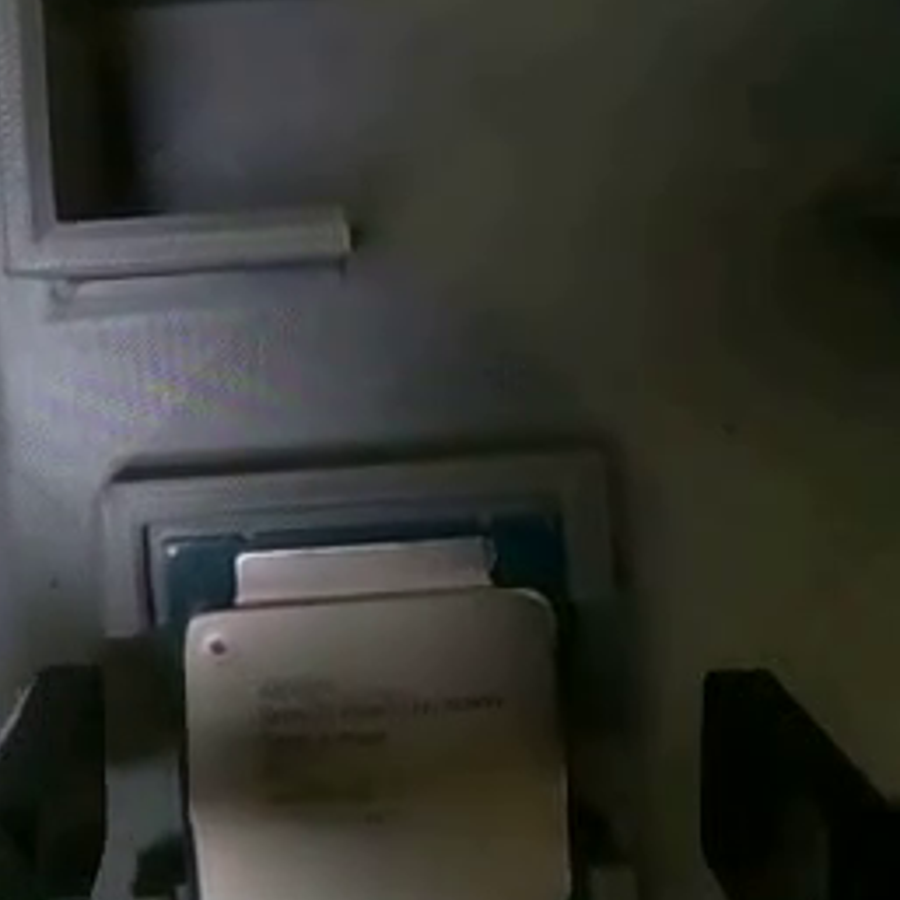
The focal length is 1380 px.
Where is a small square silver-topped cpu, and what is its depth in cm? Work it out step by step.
Pixel: (376, 758)
Endpoints: (186, 777), (560, 752)
Size in the image = sqrt((560 - 186)**2 + (777 - 752)**2) = 375 px
True size ~ 4.1 cm
Distance = focal length * true size / size in the image = 1380 * 4.1 / 375 = 15.1 cm
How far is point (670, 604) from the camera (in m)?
0.166
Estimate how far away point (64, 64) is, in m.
0.140
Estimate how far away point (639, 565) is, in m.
0.166
